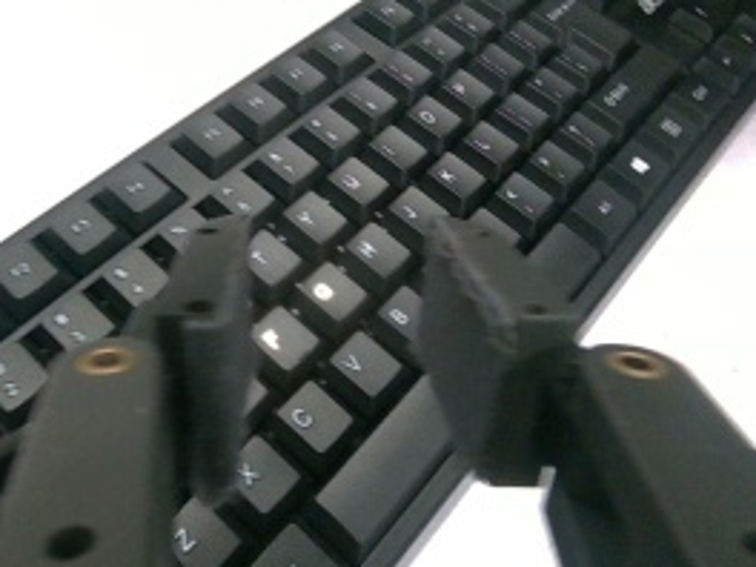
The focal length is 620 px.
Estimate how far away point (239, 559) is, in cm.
13.3
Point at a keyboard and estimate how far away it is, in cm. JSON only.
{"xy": [516, 107], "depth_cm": 20.0}
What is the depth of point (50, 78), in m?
0.219
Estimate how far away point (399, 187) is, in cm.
18.4
